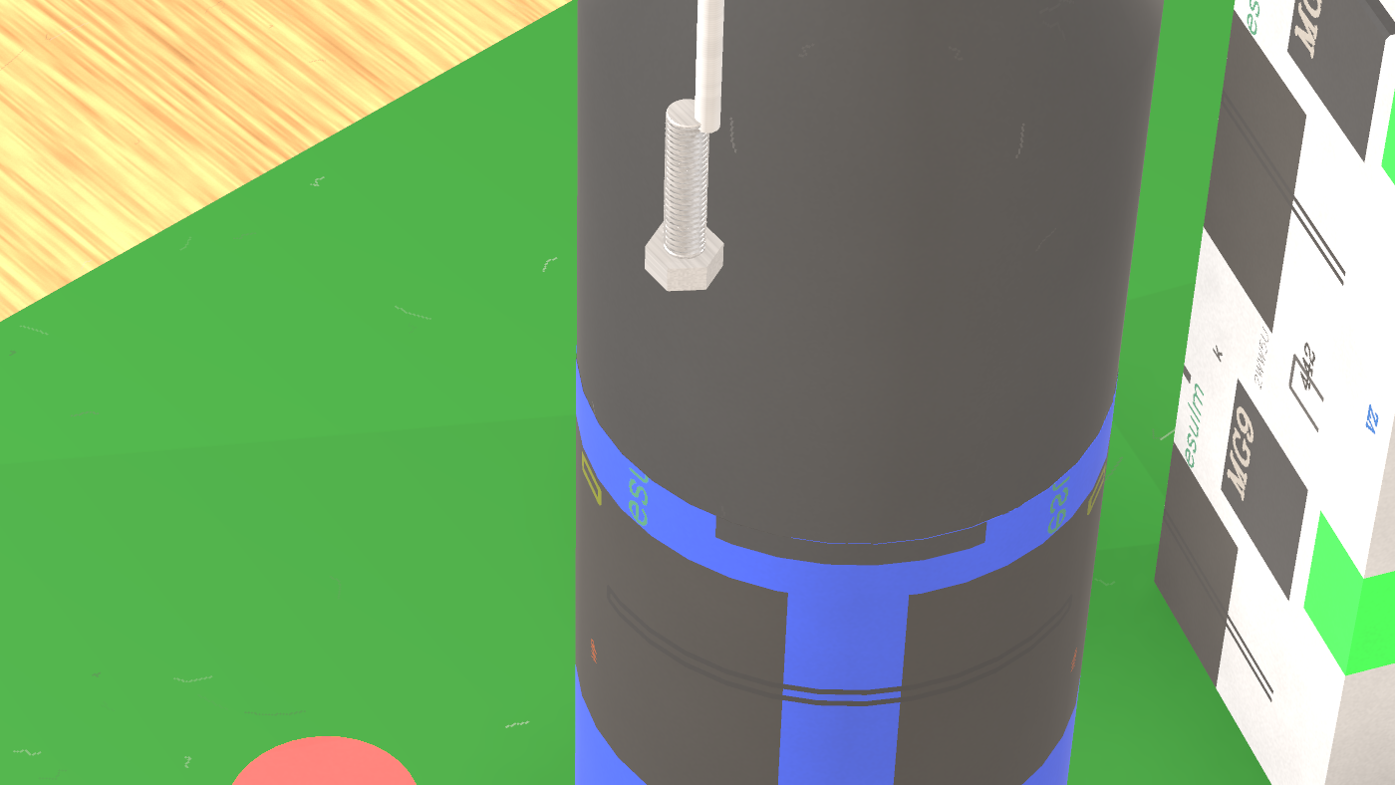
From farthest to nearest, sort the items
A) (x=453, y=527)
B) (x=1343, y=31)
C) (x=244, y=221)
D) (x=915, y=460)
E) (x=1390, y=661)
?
(x=244, y=221) → (x=453, y=527) → (x=1390, y=661) → (x=1343, y=31) → (x=915, y=460)

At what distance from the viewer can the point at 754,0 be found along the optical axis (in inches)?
24.16

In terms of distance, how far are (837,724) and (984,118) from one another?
0.126 m

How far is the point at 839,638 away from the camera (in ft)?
2.248

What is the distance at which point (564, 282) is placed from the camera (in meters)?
0.939

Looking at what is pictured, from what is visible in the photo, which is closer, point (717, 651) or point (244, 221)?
point (717, 651)

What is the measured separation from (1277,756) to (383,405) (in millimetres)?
206

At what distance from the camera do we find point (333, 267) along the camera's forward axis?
941mm

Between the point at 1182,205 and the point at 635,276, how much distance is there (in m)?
0.330

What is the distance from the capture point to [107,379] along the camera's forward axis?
0.914 m

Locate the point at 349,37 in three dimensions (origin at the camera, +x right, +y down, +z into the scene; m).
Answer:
(-0.191, -0.195, 2.365)

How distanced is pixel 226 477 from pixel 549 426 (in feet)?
0.225

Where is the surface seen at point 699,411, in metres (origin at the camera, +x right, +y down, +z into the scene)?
(0.000, 0.003, 0.660)

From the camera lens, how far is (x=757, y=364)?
0.647 m

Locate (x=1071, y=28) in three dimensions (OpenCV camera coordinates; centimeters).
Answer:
(5.4, -5.2, 62.1)

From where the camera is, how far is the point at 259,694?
0.852 metres

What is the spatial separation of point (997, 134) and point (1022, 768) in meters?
0.150

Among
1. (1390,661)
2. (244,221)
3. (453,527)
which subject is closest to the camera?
(1390,661)

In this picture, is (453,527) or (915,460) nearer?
(915,460)

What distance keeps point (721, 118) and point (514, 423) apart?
0.966ft

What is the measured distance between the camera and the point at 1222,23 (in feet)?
3.303

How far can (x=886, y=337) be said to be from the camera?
639 mm

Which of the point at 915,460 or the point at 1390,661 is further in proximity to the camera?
the point at 1390,661
